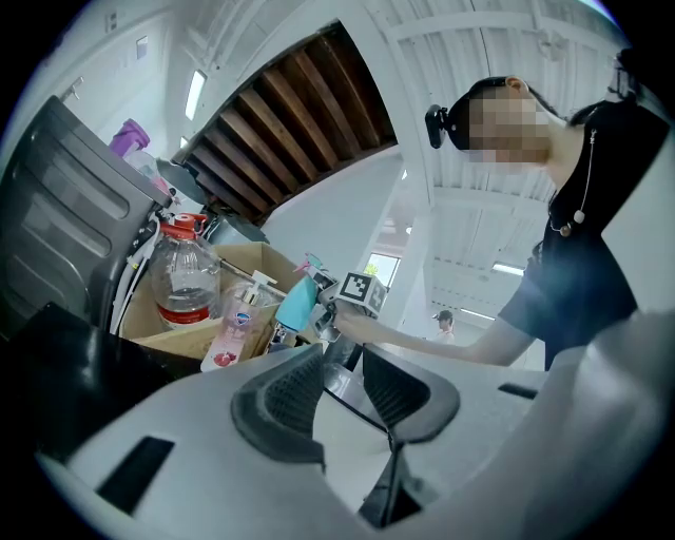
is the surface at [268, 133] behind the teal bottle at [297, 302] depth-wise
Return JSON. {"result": true}
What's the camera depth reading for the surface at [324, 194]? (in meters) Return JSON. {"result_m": 1.73}
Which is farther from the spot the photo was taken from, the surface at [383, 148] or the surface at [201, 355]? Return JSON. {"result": "surface at [383, 148]"}
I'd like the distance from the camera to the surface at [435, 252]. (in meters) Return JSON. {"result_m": 2.96}
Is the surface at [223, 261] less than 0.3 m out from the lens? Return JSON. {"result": false}
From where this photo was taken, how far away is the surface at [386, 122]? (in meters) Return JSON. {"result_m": 1.22}
